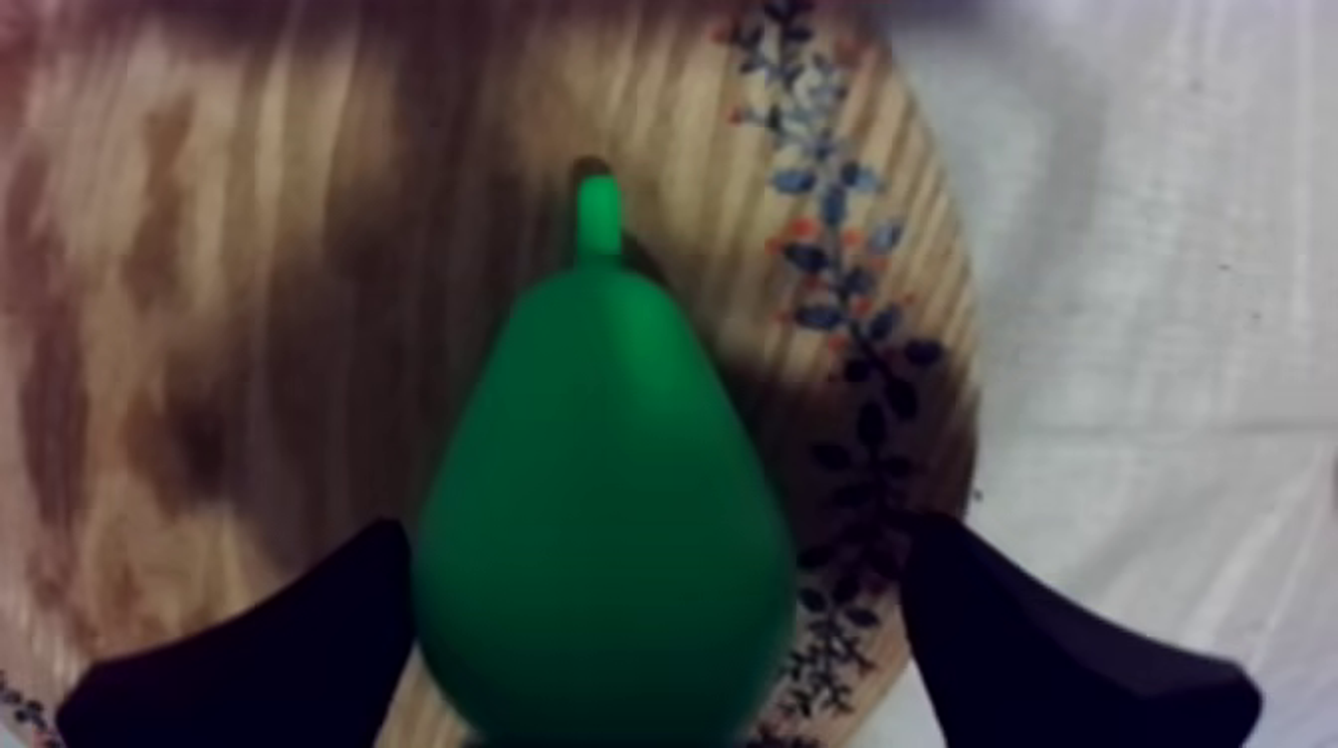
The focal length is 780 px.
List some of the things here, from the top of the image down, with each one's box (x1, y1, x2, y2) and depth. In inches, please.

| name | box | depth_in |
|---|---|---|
| round wooden plate | [0, 0, 976, 746] | 5.1 |
| green pear | [414, 177, 794, 746] | 3.6 |

